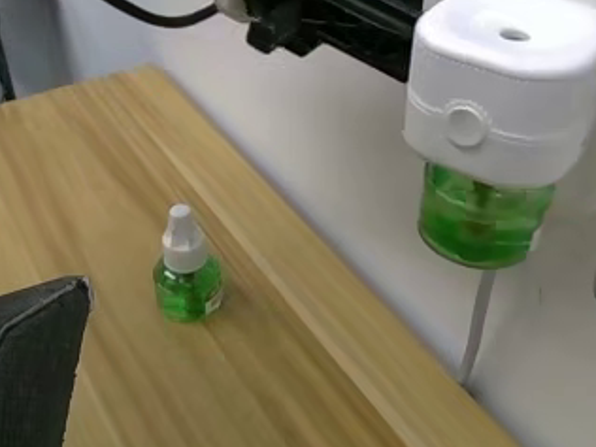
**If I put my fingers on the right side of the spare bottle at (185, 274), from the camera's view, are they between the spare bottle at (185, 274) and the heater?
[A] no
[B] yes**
[B]

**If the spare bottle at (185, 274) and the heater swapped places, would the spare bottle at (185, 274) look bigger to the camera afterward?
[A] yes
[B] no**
[A]

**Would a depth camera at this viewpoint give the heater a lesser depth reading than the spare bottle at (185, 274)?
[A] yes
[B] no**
[A]

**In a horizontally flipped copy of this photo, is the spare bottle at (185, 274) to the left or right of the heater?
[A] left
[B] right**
[B]

